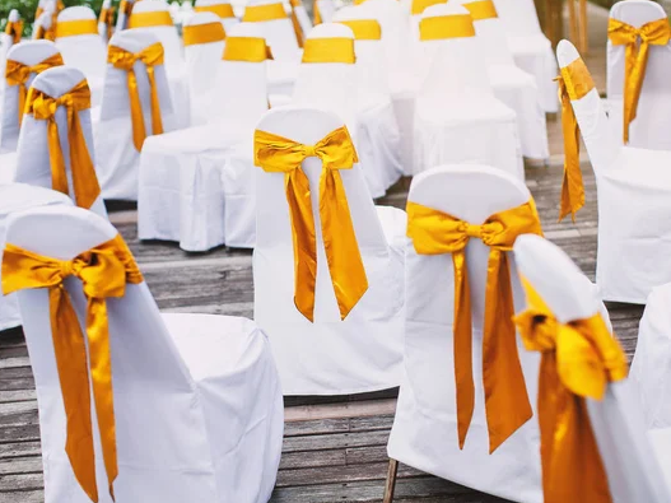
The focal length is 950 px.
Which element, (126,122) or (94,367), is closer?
(94,367)

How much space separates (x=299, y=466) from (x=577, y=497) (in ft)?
4.22

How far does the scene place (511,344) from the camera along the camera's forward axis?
7.31 ft

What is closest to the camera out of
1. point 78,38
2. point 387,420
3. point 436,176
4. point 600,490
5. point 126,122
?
point 600,490

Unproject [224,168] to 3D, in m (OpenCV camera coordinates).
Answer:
(-0.55, -0.41, 4.68)

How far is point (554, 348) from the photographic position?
157 cm

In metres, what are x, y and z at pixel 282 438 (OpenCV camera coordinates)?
(-0.15, 0.54, 2.72)

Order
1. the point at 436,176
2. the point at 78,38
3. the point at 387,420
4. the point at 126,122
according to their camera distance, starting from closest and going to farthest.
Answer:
1. the point at 436,176
2. the point at 387,420
3. the point at 126,122
4. the point at 78,38

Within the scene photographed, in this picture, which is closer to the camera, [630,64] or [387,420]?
[387,420]

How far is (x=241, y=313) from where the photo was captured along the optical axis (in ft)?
13.2

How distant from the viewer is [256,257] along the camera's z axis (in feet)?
10.4

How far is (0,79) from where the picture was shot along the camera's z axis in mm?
6934

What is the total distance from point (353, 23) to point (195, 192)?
1.50 meters

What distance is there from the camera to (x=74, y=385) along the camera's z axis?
2.19 metres

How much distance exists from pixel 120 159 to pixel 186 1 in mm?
4997

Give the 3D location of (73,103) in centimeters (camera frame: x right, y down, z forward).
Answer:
(-112, -63, 403)

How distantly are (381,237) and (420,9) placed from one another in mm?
3422

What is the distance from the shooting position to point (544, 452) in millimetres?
1784

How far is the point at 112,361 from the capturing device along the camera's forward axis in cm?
220

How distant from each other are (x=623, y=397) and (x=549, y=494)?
0.34 m

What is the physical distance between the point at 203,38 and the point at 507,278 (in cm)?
374

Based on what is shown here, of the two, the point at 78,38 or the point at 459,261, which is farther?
the point at 78,38

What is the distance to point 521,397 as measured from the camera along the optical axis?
2269 millimetres
